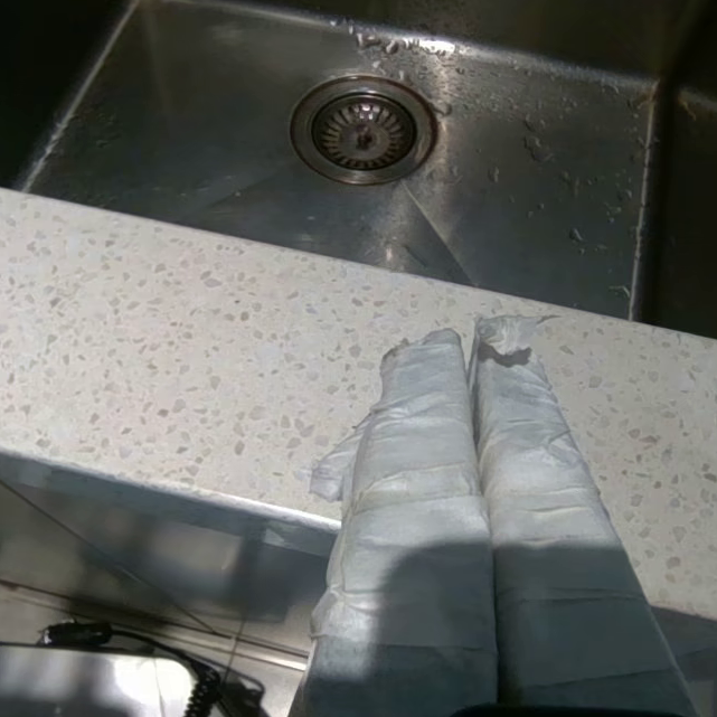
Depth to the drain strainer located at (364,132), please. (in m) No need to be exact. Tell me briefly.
Around 0.59 m.
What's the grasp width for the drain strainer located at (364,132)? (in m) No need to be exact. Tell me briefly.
Something like 0.12 m.
